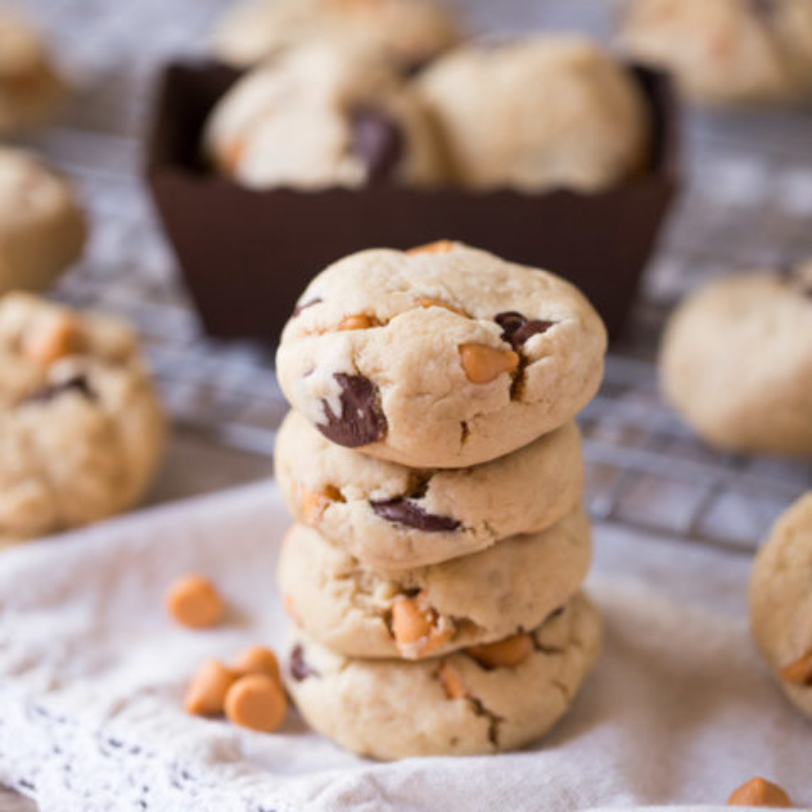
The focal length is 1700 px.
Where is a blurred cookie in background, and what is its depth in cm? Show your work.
Pixel: (323, 124)
Edge pixels: (207, 124), (430, 126)
Size in the image = √((430 - 207)² + (126 - 124)²) = 223 px
Actual size ≈ 5.7 cm
Depth = focal length × actual size / size in the image = 1700 × 5.7 / 223 = 43.5 cm
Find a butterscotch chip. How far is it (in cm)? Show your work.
Pixel: (256, 702)
Edge pixels: (227, 694), (286, 711)
Size in the image = √((286 - 227)² + (711 - 694)²) = 61 px
Actual size ≈ 1.2 cm
Depth = focal length × actual size / size in the image = 1700 × 1.2 / 61 = 33.4 cm
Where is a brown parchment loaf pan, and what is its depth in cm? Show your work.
Pixel: (334, 225)
Edge pixels: (156, 205), (658, 225)
Size in the image = √((658 - 156)² + (225 - 205)²) = 502 px
Actual size ≈ 12.4 cm
Depth = focal length × actual size / size in the image = 1700 × 12.4 / 502 = 42.0 cm
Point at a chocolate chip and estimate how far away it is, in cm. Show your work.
Pixel: (413, 516)
Edge pixels: (369, 503), (457, 526)
Size in the image = √((457 - 369)² + (526 - 503)²) = 91 px
Actual size ≈ 1.6 cm
Depth = focal length × actual size / size in the image = 1700 × 1.6 / 91 = 29.9 cm
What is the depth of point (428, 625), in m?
0.313
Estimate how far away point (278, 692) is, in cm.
33.7
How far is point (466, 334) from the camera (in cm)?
29.1
